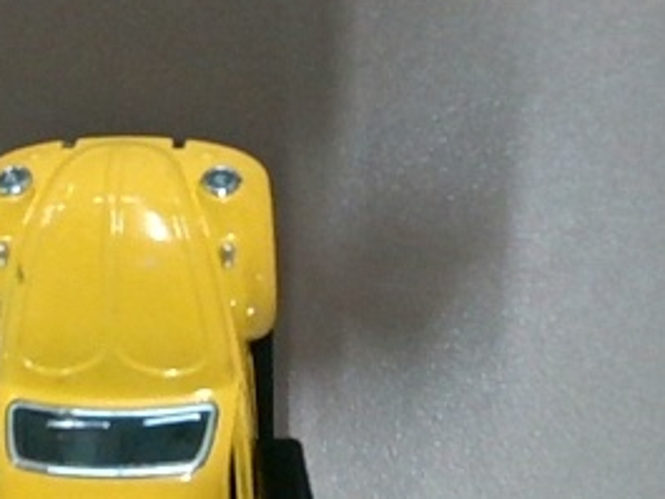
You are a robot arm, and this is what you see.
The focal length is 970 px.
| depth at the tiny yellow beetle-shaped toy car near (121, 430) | 129 millimeters |
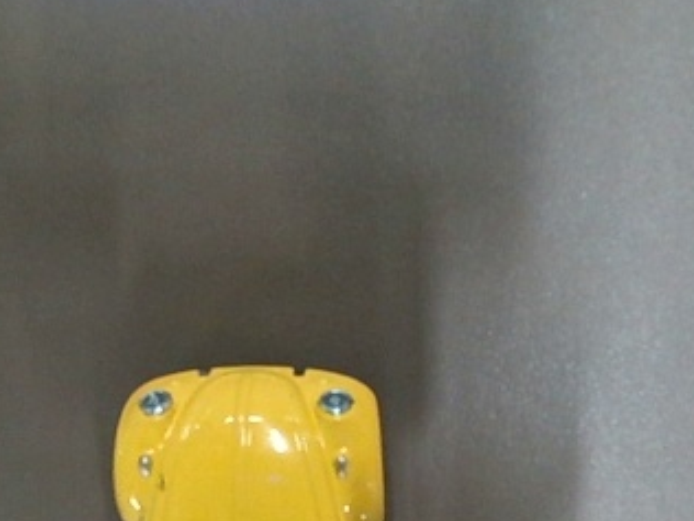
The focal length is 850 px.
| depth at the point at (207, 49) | 157 millimeters |
